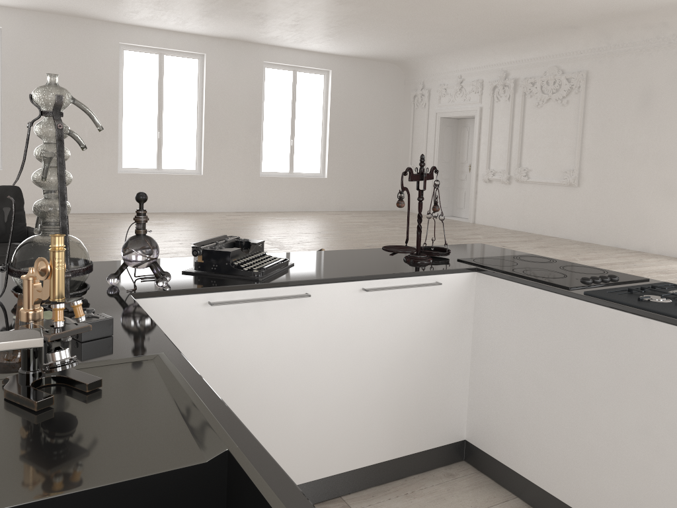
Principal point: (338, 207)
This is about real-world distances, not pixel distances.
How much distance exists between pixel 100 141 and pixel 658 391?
11645 millimetres

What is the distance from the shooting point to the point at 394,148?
1538 centimetres

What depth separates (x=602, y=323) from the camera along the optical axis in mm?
2025

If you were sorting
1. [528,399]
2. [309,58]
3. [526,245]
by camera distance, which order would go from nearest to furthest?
1. [528,399]
2. [526,245]
3. [309,58]

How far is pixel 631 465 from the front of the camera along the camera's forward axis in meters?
1.93

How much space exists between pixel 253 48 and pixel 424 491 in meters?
12.0

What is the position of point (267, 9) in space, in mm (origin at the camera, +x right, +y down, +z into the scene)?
(-1223, -3400, 10059)

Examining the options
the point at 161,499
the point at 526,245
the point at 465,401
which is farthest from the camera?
the point at 526,245

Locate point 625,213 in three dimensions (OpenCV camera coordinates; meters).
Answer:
(4.91, 0.12, 9.98)

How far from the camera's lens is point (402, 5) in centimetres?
941

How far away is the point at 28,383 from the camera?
106 centimetres

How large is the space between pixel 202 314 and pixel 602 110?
396 inches

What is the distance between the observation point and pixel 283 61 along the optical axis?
535 inches

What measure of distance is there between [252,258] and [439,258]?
3.03ft

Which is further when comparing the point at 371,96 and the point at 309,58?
the point at 371,96

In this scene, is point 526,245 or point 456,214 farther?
point 456,214

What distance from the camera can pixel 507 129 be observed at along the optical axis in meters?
12.3

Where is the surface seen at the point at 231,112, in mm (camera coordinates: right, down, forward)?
(-2403, -2126, 13073)

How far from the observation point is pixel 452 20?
1027cm

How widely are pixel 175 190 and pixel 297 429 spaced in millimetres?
11030

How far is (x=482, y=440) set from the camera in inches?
99.7

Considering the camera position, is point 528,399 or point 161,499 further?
point 528,399

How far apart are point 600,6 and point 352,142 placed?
6.98 m
